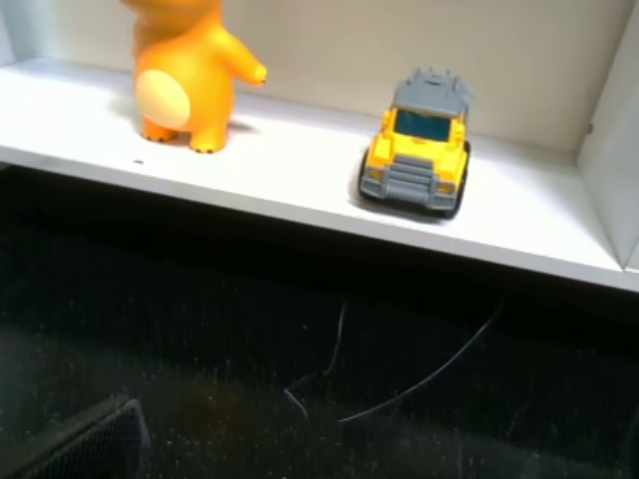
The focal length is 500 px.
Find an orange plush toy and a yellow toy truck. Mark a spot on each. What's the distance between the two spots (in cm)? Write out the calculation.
Orange plush toy: at (191, 56), depth ~ 30.7 cm
Yellow toy truck: at (416, 161), depth ~ 28.0 cm
Gap across the image ~ 15.2 cm
Depth gap = 30.7 - 28.0 = 2.7 cm
Straight-line distance = sqrt(gap across the image**2 + depth gap**2) = sqrt(15.2**2 + 2.7**2) = 15.4 cm
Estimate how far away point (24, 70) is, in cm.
45.2
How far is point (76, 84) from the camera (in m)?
0.436
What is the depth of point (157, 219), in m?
0.455
